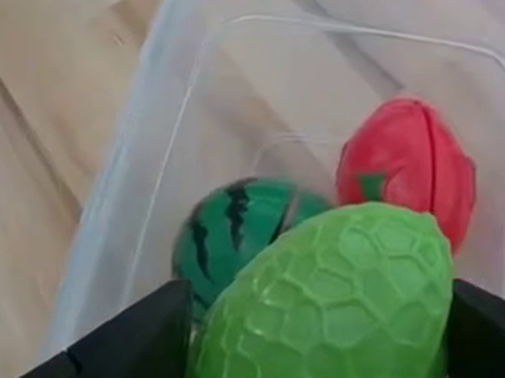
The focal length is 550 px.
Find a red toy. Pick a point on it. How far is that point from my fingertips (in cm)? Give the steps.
Where the fingertips would meet: at (323, 300), depth ~ 10.9 cm
Red toy: at (406, 165), depth ~ 18.8 cm
Forward = object depth - fingertip depth = 18.8 - 10.9 = 7.9 cm
Right of the fingertips ~ 3.6 cm
Down from the fingertips ~ -3.3 cm
Total distance = sqrt(forward**2 + right**2 + down**2) = sqrt(7.9**2 + 3.6**2 + (-3.3)**2) = 9.3 cm
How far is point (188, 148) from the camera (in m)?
0.25
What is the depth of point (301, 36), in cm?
26.5
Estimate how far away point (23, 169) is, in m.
0.25
